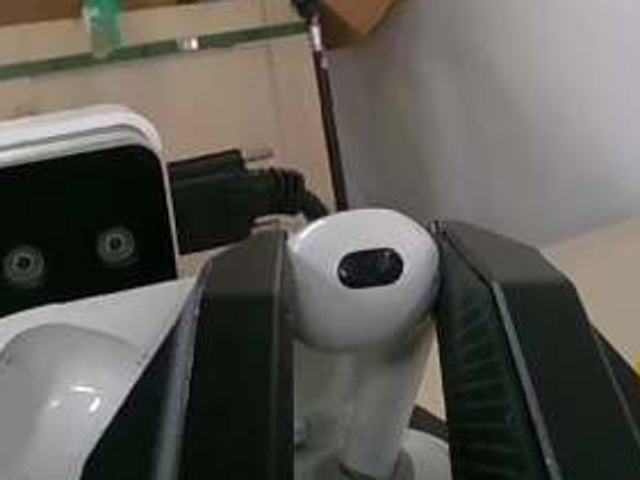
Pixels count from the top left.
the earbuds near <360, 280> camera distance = 9 centimetres
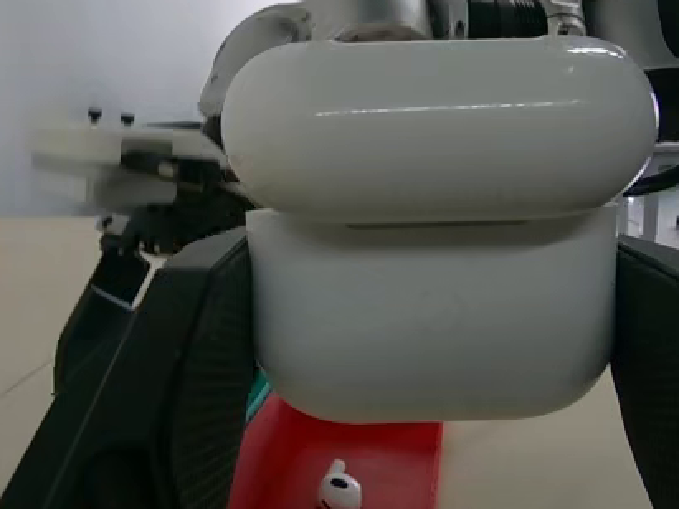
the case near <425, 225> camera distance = 9 centimetres
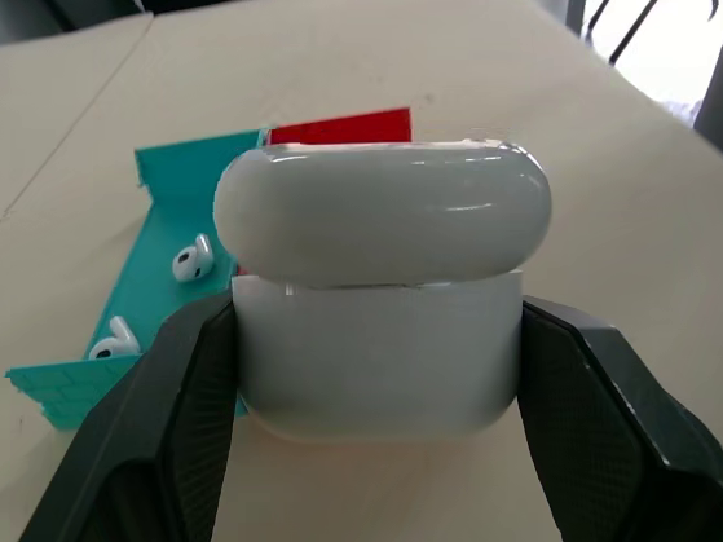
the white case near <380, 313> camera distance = 8 centimetres
